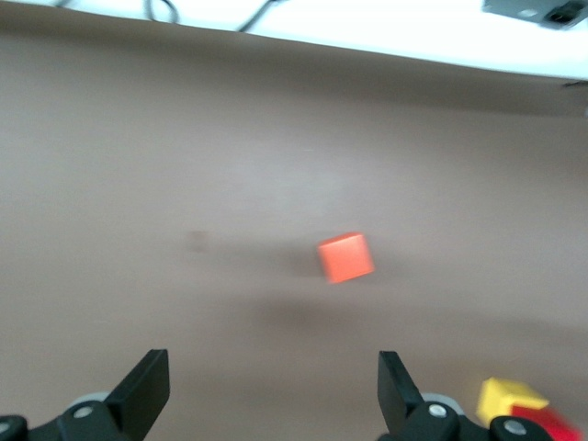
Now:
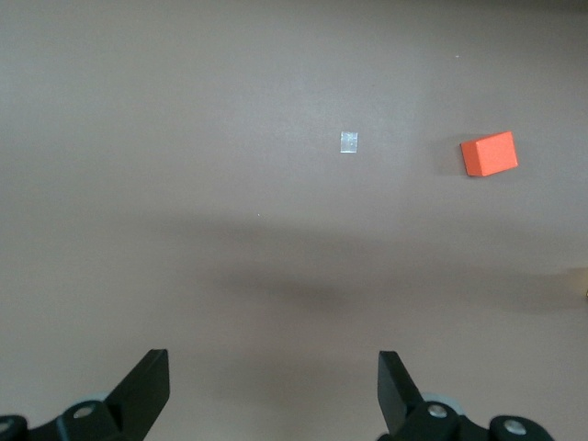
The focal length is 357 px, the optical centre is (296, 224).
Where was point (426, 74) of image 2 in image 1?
[275, 174]
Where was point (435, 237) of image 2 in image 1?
[298, 349]
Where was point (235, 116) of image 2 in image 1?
[74, 220]
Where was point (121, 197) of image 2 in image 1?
out of view
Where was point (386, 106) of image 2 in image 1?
[234, 207]
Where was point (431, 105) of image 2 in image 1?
[283, 206]
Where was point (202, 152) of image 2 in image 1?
[39, 257]
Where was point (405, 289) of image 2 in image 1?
[269, 409]
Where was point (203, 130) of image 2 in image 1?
[40, 234]
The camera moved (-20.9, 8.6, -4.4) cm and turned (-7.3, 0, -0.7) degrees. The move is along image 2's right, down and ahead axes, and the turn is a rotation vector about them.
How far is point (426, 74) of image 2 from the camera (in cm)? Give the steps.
Same point in image 1: (275, 174)
Lens distortion: small
With the camera's turn undone = (275, 174) rotated by (7.3, 0, 0.7) degrees = (275, 126)
Disparity in x = 275 - 426 = -151 px
Pixels from centre = 275 - 296 = -21 px
Depth = (focal length * move right - pixels from centre * move ahead) / disparity = (357 * (-20.9) - (-21) * (-4.4)) / (-151) = (-7461.3 - 92.4) / (-151) = -7553.7 / (-151) = 50.0 cm
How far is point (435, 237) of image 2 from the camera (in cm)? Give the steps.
Same point in image 1: (298, 349)
Lens distortion: small
With the camera's turn undone = (298, 349) rotated by (7.3, 0, 0.7) degrees = (297, 300)
Disparity in x = 297 - 435 = -138 px
Pixels from centre = 297 - 296 = 1 px
Depth = (focal length * move right - pixels from centre * move ahead) / disparity = (357 * (-20.9) - 1 * (-4.4)) / (-138) = (-7461.3 - (-4.4)) / (-138) = -7456.9 / (-138) = 54.0 cm
